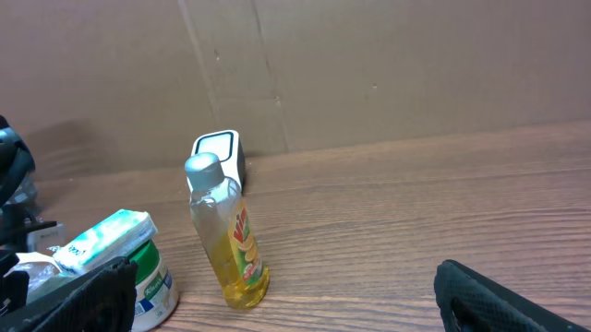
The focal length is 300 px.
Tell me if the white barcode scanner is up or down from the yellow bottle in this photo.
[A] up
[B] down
A
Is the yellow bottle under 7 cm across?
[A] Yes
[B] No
A
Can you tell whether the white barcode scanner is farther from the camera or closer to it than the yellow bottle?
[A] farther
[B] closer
A
